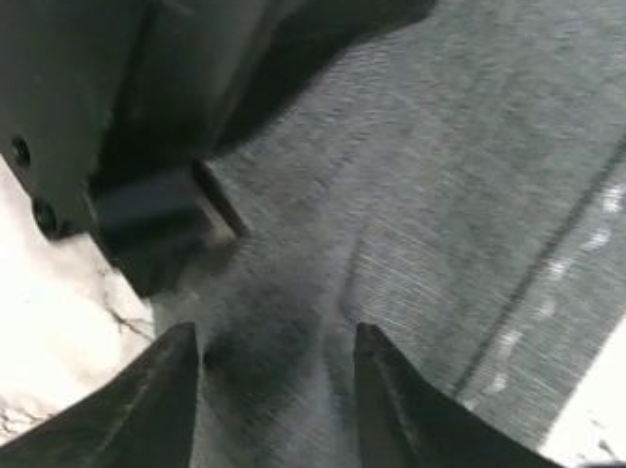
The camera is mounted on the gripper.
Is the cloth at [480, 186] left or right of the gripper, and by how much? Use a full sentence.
The lateral shift required before the jaws line up with the cloth is 5cm right.
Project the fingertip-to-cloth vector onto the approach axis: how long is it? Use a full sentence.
Moving straight along its axis, the tool tip reaches the level of the cloth after 4cm.
